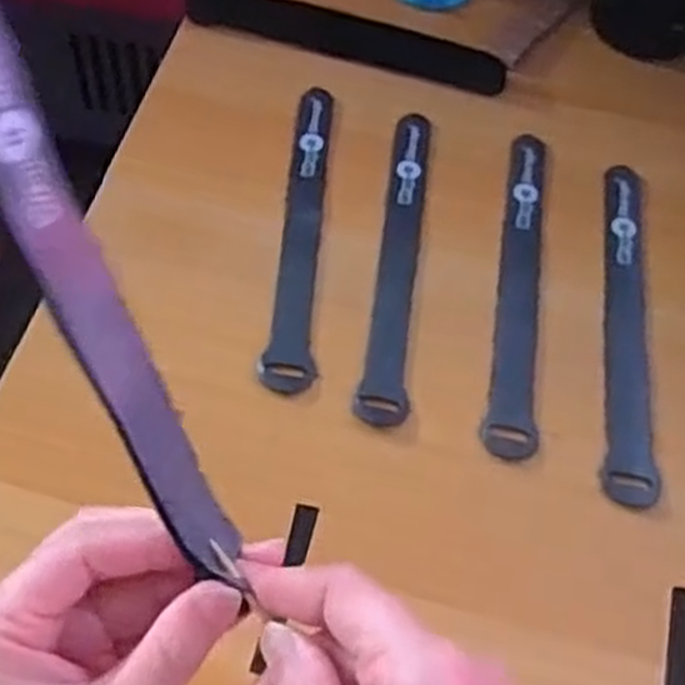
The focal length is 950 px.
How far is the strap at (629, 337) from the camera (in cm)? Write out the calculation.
Edges: (631, 169), (629, 507)
Real size ≈ 16.9 cm
Apparent size = √((631 − 629)² + (507 − 169)²) = 338 px
Depth = focal length × real size / apparent size = 950 × 16.9 / 338 = 47.5 cm
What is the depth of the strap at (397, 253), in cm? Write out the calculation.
Edges: (404, 117), (379, 428)
Real size ≈ 16.2 cm
Apparent size = √((404 − 379)² + (428 − 117)²) = 312 px
Depth = focal length × real size / apparent size = 950 × 16.2 / 312 = 49.3 cm
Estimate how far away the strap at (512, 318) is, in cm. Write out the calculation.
Edges: (518, 136), (512, 462)
Real size ≈ 16.7 cm
Apparent size = √((518 − 512)² + (462 − 136)²) = 326 px
Depth = focal length × real size / apparent size = 950 × 16.7 / 326 = 48.7 cm
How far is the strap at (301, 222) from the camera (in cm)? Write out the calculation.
Edges: (305, 92), (285, 394)
Real size ≈ 16.0 cm
Apparent size = √((305 − 285)² + (394 − 92)²) = 303 px
Depth = focal length × real size / apparent size = 950 × 16.0 / 303 = 50.2 cm
